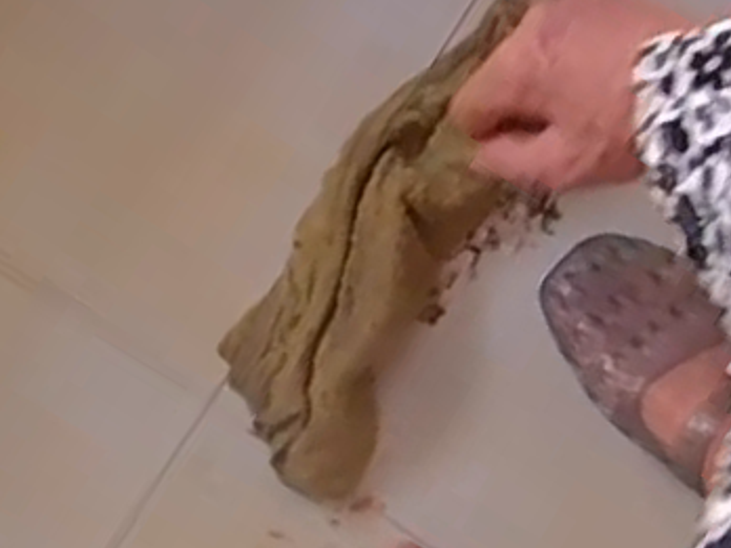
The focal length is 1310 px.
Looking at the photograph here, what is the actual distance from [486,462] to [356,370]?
0.284ft

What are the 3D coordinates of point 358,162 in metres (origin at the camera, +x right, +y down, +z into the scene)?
(-0.003, -0.058, 0.692)

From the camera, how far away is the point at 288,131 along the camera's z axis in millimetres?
731

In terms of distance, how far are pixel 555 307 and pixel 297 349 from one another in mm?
132

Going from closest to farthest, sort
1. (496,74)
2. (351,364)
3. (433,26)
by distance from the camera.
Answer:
(496,74) → (351,364) → (433,26)

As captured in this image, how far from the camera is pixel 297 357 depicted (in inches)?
25.99

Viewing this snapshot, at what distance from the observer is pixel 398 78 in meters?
0.72

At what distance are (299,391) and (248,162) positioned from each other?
0.493 feet

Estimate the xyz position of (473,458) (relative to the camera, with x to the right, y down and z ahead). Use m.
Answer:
(0.056, 0.096, 0.673)

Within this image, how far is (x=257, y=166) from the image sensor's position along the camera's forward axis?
729 millimetres

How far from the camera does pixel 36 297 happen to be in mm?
708

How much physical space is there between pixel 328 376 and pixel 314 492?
0.06 m

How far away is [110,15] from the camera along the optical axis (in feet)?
2.47

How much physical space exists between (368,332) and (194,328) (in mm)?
101

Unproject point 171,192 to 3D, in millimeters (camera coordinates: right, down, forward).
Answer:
(-105, -44, 731)

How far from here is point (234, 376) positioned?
67.9 centimetres

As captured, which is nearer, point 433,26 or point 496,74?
point 496,74

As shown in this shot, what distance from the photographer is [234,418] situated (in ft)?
2.20

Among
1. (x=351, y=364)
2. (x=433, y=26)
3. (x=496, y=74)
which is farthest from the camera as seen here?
(x=433, y=26)

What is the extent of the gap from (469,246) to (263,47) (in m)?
0.17

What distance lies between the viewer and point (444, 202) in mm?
662

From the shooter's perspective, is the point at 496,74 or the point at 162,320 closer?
the point at 496,74

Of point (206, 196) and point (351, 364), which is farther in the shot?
point (206, 196)
